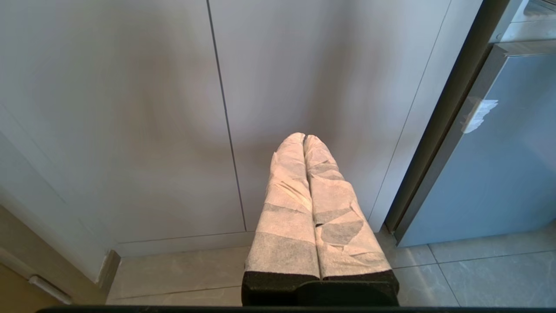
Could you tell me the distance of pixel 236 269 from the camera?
3.355 feet

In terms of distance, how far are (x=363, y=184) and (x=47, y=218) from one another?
2.796 feet

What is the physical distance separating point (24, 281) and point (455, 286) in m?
1.240

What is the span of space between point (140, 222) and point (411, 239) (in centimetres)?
92.6

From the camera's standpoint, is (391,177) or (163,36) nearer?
(163,36)

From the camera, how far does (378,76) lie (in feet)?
2.084

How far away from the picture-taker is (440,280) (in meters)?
1.008

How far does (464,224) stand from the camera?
1003mm

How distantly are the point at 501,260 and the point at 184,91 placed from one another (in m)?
1.239

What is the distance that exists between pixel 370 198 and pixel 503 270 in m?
0.577

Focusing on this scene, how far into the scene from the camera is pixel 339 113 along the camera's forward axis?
695 mm

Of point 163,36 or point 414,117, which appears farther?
point 414,117

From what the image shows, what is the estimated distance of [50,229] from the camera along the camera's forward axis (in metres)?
0.691

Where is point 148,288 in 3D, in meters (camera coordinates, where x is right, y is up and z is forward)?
(-0.418, -0.435, 0.950)

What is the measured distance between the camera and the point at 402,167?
871mm

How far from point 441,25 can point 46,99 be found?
794 millimetres

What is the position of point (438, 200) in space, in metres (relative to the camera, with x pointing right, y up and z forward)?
(0.505, -0.131, 0.874)

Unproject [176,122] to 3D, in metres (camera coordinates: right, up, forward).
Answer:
(-0.222, 0.079, 0.650)

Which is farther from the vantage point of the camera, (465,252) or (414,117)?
(465,252)

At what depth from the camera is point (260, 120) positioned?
0.681 meters

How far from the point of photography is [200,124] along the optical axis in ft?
2.179

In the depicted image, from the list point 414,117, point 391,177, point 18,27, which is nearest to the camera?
point 18,27

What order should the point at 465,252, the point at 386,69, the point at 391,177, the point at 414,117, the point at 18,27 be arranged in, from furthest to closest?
the point at 465,252
the point at 391,177
the point at 414,117
the point at 386,69
the point at 18,27
